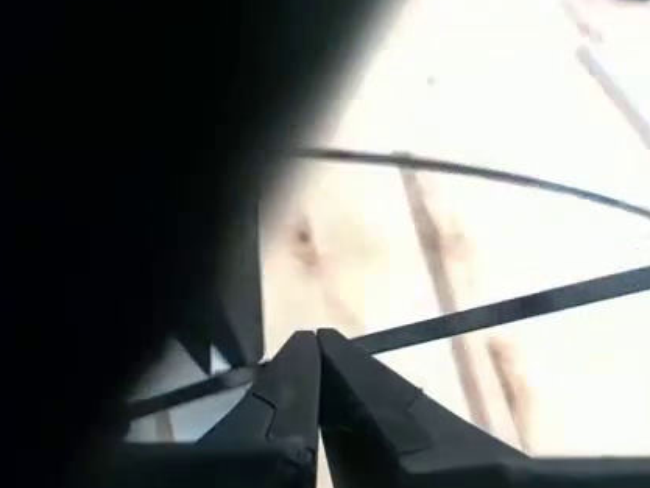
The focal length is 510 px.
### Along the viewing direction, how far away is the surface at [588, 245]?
0.250 metres.

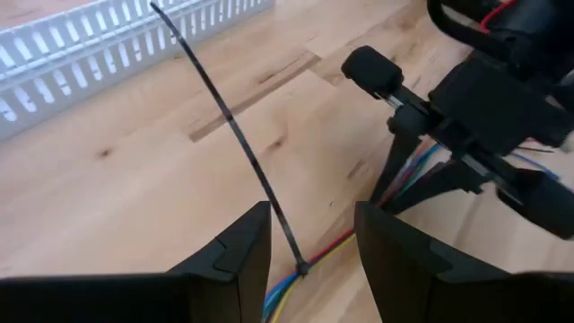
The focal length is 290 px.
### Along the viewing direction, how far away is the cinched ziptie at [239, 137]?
0.268 metres.

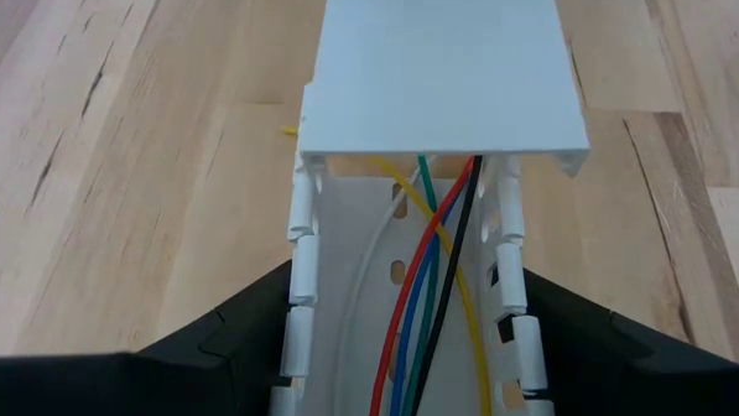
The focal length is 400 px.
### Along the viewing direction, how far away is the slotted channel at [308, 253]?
0.083 metres.

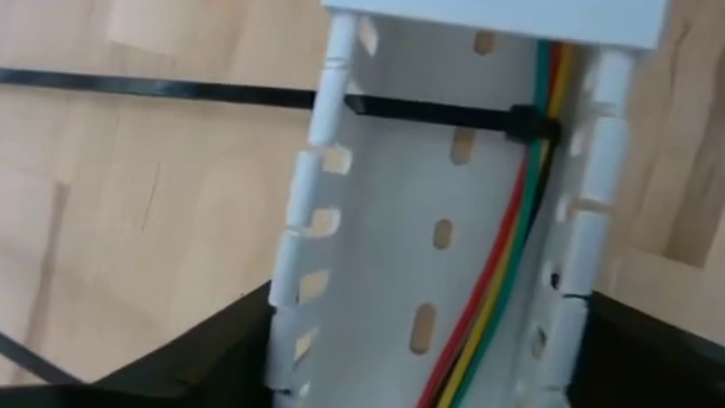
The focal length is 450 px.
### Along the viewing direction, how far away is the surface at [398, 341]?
0.106 metres.

